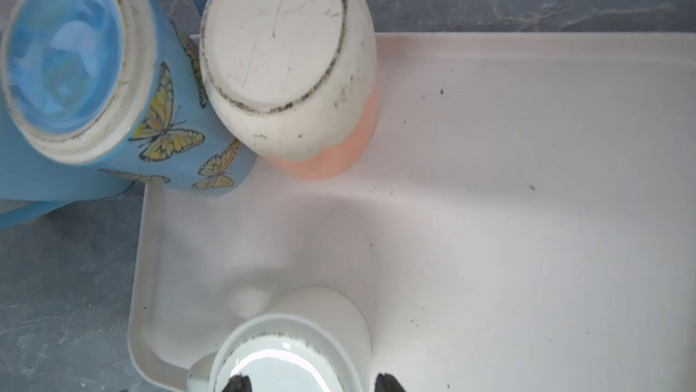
If the camera pans right, will the pale tray at [509, 235] drift toward the middle of the frame?
Answer: yes
If a person looks straight into the lens, is the white mug at [301, 350] on their left side relative to the blue butterfly mug at [108, 104]?
Answer: yes
For a vector drawn from the blue butterfly mug at [108, 104] to the white mug at [301, 350] in image coordinates, does its horizontal component point left or right?
Answer: right
